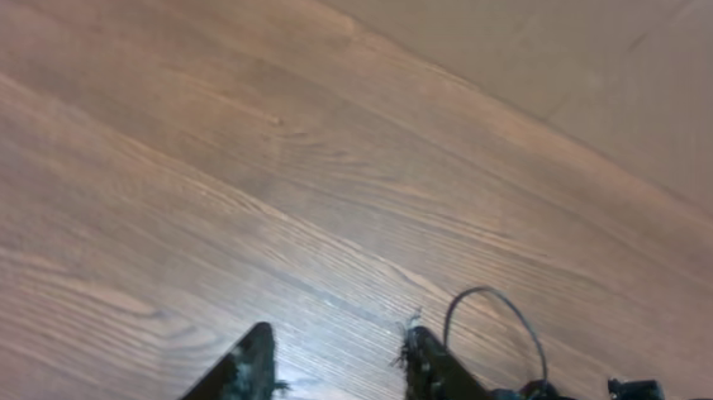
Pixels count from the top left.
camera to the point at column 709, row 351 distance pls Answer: 0.638 metres
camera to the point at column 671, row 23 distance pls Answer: 0.547 metres
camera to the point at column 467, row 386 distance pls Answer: 0.065 metres
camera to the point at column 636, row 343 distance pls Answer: 0.599 metres
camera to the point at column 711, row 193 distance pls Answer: 0.747 metres
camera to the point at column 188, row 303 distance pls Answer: 0.429 metres
